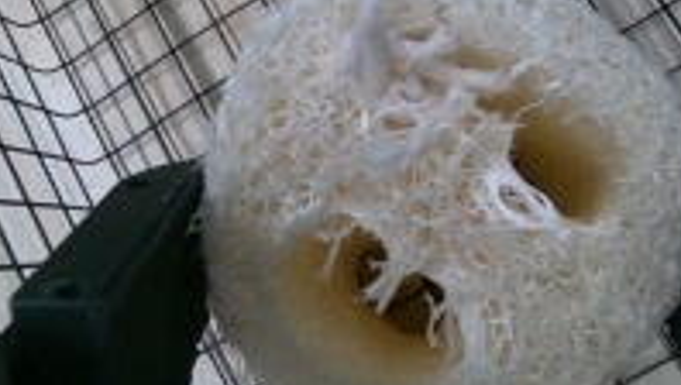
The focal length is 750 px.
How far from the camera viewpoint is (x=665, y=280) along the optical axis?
82 mm

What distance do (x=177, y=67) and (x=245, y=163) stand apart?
4.44 inches

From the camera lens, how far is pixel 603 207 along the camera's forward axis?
7.8cm

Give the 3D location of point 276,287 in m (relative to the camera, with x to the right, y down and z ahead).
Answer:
(-0.007, 0.010, 0.080)

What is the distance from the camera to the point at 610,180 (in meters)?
0.078

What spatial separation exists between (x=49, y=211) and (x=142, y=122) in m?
0.032

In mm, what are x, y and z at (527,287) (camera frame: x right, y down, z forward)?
(19, 9, 76)

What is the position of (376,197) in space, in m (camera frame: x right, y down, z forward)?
(0.004, 0.000, 0.076)

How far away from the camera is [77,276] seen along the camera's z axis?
7.2 cm

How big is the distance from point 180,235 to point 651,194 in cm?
5.2

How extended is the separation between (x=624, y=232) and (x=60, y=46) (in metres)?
0.156

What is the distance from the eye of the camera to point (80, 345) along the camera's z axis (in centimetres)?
6.8

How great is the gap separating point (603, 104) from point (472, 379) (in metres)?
0.032

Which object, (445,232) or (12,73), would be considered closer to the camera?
(445,232)

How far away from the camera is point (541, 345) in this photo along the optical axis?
7.6 centimetres

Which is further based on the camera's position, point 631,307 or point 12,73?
point 12,73

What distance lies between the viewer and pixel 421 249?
76 millimetres

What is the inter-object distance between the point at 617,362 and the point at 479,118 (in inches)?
1.17

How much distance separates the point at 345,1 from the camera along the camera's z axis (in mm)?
78

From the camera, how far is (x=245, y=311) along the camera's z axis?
0.084 metres

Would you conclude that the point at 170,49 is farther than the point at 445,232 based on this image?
Yes
